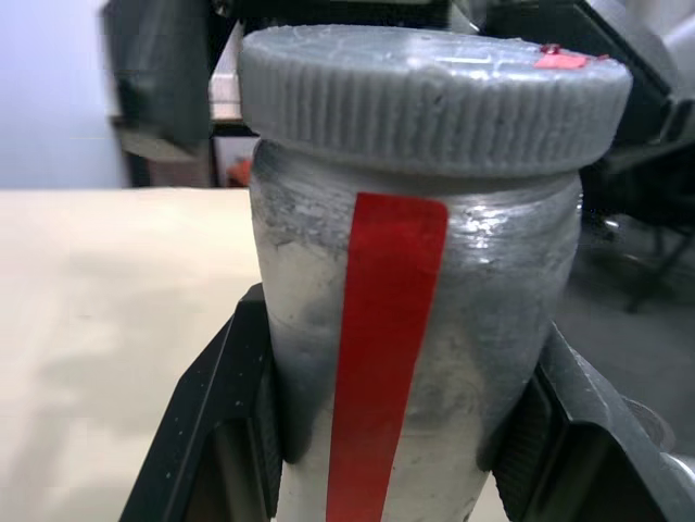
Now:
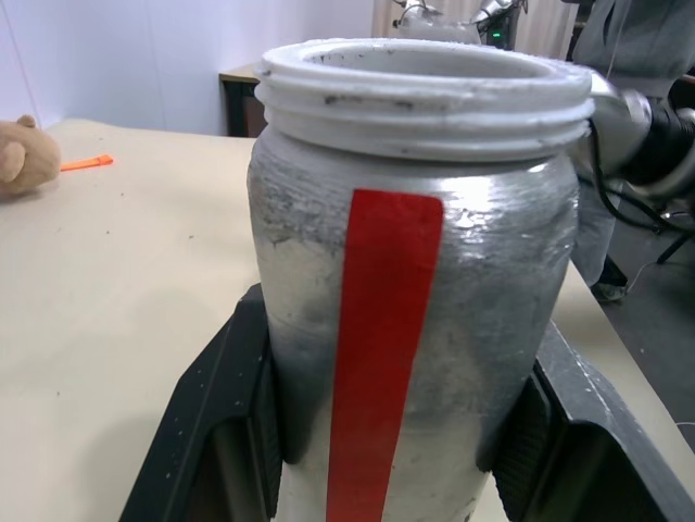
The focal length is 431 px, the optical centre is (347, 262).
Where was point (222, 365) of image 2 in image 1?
on the gripper
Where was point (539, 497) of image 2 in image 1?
on the gripper
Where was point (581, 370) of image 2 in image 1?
on the gripper
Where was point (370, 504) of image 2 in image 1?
on the gripper
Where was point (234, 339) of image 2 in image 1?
on the gripper
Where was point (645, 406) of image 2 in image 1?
hidden
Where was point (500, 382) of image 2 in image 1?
on the gripper
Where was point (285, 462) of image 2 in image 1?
on the gripper
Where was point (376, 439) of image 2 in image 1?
on the gripper
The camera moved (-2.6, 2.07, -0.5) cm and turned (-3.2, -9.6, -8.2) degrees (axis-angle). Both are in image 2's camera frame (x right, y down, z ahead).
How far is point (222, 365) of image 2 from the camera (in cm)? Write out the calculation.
In image 1: it moves with the camera, so can't triangulate
Depth ~ 6.5 cm
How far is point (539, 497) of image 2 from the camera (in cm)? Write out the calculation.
In image 1: it moves with the camera, so can't triangulate
Depth ~ 6.4 cm
